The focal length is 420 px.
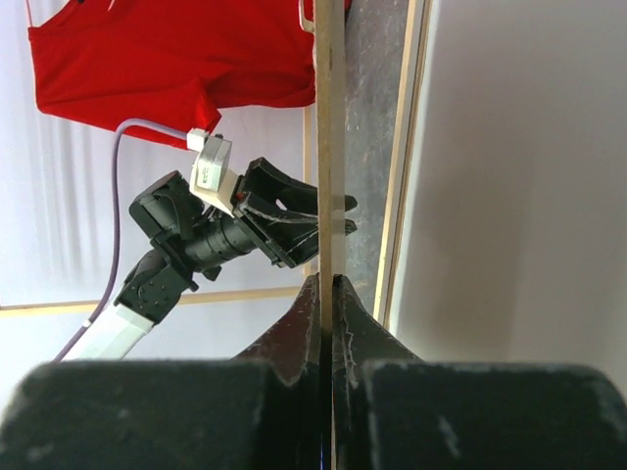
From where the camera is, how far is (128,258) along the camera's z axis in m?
0.839

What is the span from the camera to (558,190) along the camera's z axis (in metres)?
0.230

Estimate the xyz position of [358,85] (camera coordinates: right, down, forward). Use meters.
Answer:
(0.063, -0.209, 0.589)

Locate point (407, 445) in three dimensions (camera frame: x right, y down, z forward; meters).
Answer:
(0.007, 0.015, 0.030)

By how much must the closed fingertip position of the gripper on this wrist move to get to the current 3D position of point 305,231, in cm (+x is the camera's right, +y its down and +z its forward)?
(-1.4, -2.1, 31.0)

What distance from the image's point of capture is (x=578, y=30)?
0.700 feet

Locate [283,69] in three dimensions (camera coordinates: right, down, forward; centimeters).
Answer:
(-4.6, -26.0, 66.6)

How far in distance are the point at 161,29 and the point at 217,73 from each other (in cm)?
12.6

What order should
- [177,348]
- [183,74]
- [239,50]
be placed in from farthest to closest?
[177,348] → [239,50] → [183,74]

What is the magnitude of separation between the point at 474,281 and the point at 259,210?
0.218m

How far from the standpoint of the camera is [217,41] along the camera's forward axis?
2.169ft

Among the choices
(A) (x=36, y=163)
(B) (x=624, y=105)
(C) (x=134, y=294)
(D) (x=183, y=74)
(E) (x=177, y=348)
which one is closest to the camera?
(B) (x=624, y=105)

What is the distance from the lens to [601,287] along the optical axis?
204 mm

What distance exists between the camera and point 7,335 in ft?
2.611

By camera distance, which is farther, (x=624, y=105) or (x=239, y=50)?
(x=239, y=50)

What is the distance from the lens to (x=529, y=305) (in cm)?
25.7

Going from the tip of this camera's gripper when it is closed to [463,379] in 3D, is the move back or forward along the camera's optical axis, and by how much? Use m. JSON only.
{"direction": "back", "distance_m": 0.117}

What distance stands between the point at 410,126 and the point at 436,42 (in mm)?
82

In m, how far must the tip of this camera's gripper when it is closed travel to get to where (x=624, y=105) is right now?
0.164

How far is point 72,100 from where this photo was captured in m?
0.577

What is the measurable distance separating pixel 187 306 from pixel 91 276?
0.629 ft

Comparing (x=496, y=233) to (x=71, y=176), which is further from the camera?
(x=71, y=176)

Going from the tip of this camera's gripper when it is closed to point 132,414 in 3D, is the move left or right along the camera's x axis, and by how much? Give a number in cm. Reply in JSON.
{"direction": "left", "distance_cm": 1.9}

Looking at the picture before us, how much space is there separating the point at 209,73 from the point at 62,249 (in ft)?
1.505

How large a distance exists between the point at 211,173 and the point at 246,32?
0.380 metres

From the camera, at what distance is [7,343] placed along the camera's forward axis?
799mm
